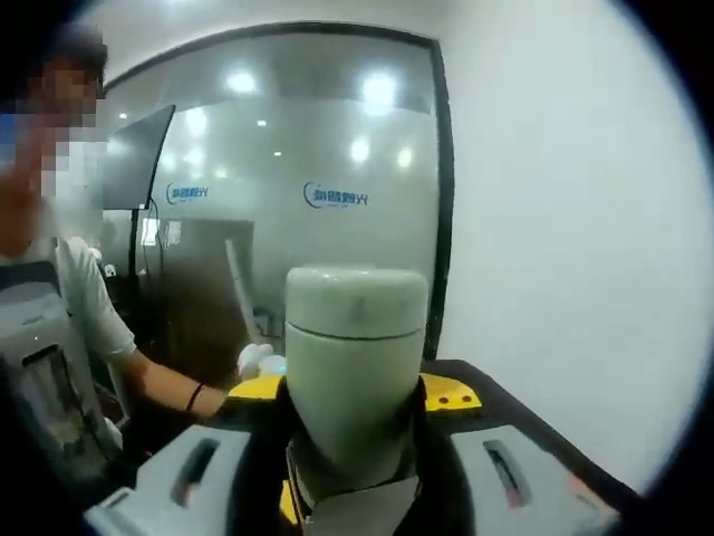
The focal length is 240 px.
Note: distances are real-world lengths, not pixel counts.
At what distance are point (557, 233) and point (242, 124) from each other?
1152 mm

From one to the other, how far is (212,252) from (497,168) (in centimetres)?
107.9

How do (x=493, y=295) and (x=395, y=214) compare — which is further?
(x=395, y=214)

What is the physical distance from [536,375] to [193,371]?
1.320 metres

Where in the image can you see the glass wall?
(290, 190)

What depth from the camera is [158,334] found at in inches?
32.37

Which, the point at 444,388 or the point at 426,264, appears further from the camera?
the point at 426,264

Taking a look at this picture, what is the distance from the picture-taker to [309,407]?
0.079 m

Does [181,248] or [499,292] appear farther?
[181,248]

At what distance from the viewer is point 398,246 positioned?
0.907 meters

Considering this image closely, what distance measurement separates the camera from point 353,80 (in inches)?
32.45

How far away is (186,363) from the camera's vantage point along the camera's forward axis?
856mm

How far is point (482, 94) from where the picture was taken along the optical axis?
0.591 metres

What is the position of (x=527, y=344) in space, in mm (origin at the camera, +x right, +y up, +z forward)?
(418, -189, 438)

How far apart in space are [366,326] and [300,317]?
0.074 feet

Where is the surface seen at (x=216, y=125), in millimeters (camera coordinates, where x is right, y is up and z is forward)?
(-615, 628, 777)

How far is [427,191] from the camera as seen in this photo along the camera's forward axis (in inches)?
35.48

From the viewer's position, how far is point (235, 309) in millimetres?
870
